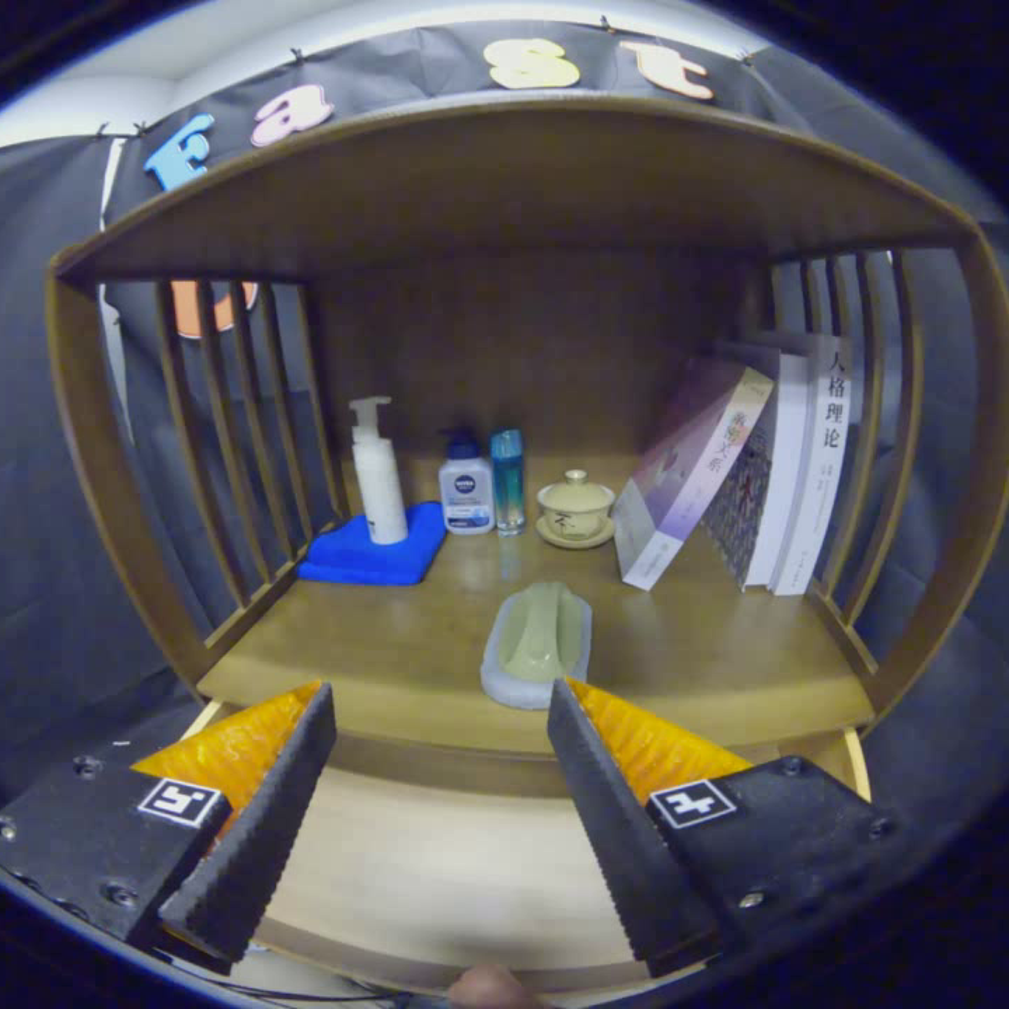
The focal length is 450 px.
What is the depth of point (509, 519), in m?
0.522
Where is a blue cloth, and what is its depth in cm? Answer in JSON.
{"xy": [348, 558], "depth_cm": 46.1}
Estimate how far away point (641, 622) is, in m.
0.345
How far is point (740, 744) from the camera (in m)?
0.203
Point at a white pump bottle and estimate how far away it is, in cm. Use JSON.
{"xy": [372, 450], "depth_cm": 47.1}
